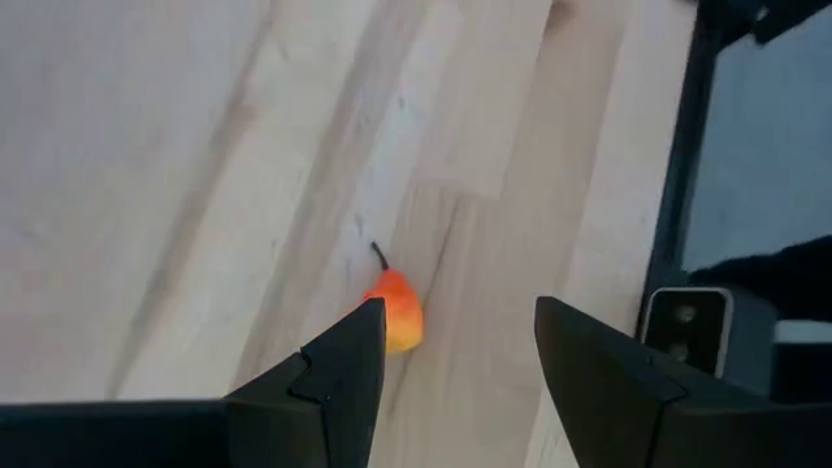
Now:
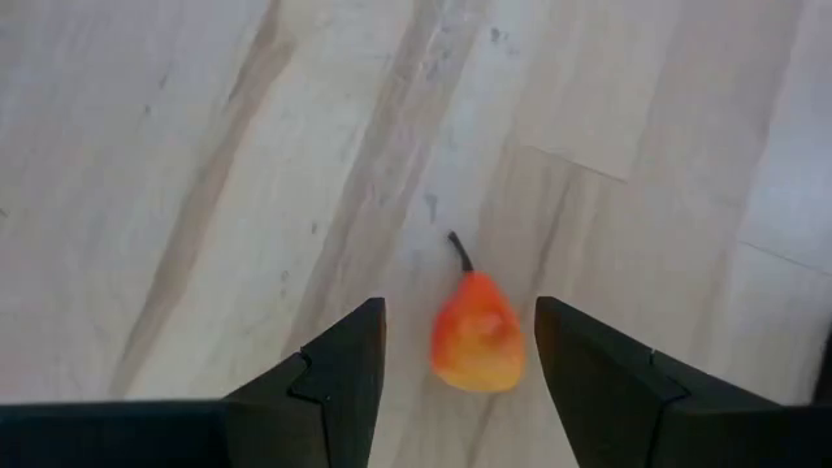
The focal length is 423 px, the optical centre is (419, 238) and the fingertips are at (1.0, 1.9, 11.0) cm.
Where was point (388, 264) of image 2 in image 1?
[328, 267]
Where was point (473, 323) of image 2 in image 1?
[390, 304]
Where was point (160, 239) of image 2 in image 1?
[155, 256]
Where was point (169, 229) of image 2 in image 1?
[162, 249]
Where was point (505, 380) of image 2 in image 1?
[412, 340]
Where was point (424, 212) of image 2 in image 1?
[354, 228]
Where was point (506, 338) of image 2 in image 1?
[413, 312]
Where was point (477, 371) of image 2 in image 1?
[394, 336]
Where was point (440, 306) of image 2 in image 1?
[367, 296]
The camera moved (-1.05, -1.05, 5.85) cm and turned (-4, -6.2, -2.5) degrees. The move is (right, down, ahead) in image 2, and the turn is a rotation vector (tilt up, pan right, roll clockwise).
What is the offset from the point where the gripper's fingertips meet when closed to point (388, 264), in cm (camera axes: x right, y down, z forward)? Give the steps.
Same point in image 1: (328, 267)
Lens distortion: small
With the camera's turn undone = (328, 267) rotated by (4, 6.2, 2.5) degrees = (375, 234)
Parallax in y = 234 - 264 = -30 px
Pixels from centre = 234 - 238 = -4 px
Depth = (focal length × move down - pixels from centre × move ahead) / parallax = (423 × (-1.05) - (-4) × 5.85) / (-30) = (-444.15 - (-23.4)) / (-30) = -420.75 / (-30) = 14.0 cm
Right of the camera = (x - centre x) × depth / focal length = (388 - 419) × 14.0 / 423 = -1.0 cm
Down from the camera = (y - centre y) × depth / focal length = (264 - 238) × 14.0 / 423 = 0.9 cm
From the fingertips = (right, down, depth) - fingertips = (-1.0, 0.9, 14.0) - (1.0, 1.9, 11.0) = (-2.0, -1.0, 3.0) cm
Between the fingers? no
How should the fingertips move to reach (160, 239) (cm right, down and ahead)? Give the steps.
Same point in image 1: (155, 256)
Lens distortion: small
With the camera's turn undone = (155, 256) rotated by (4, 6.2, 2.5) degrees = (215, 216)
Parallax in x = 215 - 160 = 55 px
Pixels from centre = 215 - 419 = -204 px
Depth = (focal length × move right - pixels from centre × move ahead) / parallax = (423 × (-1.05) - (-204) × 5.85) / 55 = (-444.15 - (-1193.4)) / 55 = 749.25 / 55 = 13.6 cm
Right of the camera = (x - centre x) × depth / focal length = (160 - 419) × 13.6 / 423 = -8.3 cm
Down from the camera = (y - centre y) × depth / focal length = (239 - 238) × 13.6 / 423 = 0.0 cm
From the fingertips = (right, down, depth) - fingertips = (-8.3, 0.0, 13.6) - (1.0, 1.9, 11.0) = (-9.3, -1.9, 2.6) cm
Between the fingers? no
